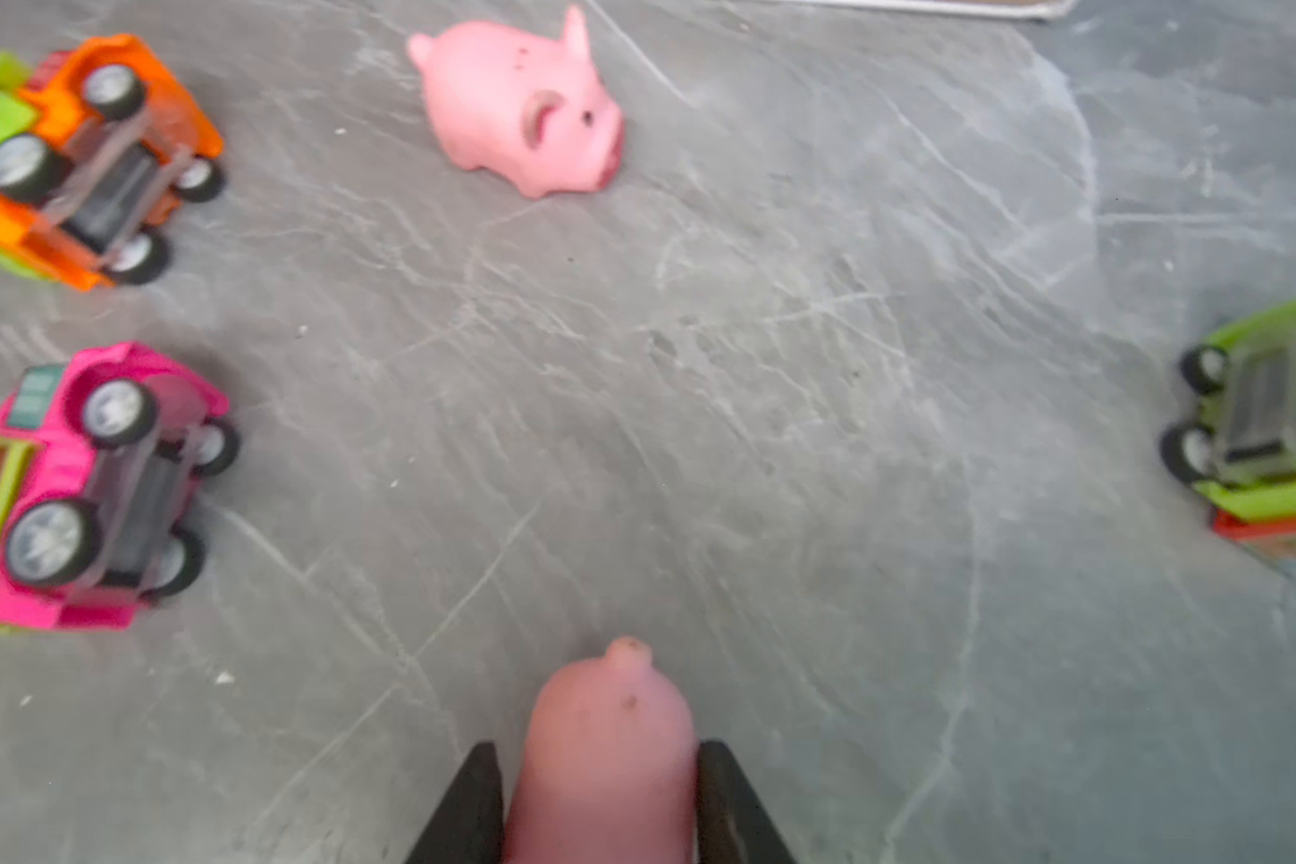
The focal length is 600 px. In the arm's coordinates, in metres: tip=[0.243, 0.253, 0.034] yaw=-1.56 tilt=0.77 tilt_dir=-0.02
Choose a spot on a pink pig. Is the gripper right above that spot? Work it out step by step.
Pink pig: pixel (599, 801)
Spot straight below the gripper: (591, 771)
Gap right in the image ≈ 0.001 m
Gap up in the image ≈ -0.001 m
Image right, in the arm's axes = (cos(yaw), sin(yaw)) = (cos(-1.56), sin(-1.56)) = (0.011, -1.000)
Image up, in the arm's axes = (-sin(yaw), cos(yaw)) = (1.000, 0.011)
Move = gap right × image right + gap up × image up = 0.001 × (0.011, -1.000) + (-0.001) × (1.000, 0.011) = (-0.001, -0.001) m
New position = tip + move = (0.243, 0.253) + (-0.001, -0.001) = (0.242, 0.252) m
Length of the move = √((-0.001)² + (-0.001)²) = 0.001 m
Lined up (within 0.02 m)? 0.001 < 0.02, so yes
